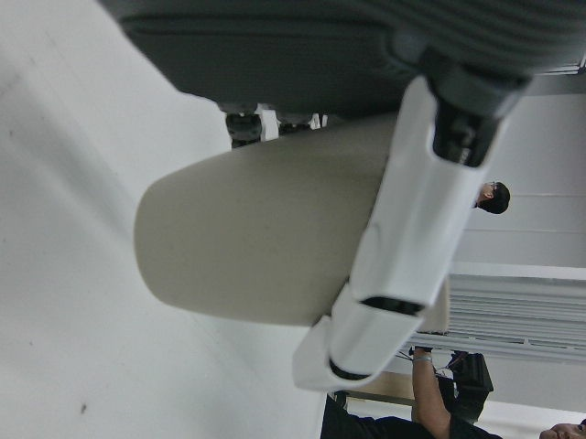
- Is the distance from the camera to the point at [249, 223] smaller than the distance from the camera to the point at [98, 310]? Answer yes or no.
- Yes
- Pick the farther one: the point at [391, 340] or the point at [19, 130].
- The point at [19, 130]
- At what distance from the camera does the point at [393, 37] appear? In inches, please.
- ~2.7 inches
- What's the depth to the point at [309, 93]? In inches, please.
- ~3.6 inches
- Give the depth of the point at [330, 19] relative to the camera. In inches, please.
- ~2.6 inches
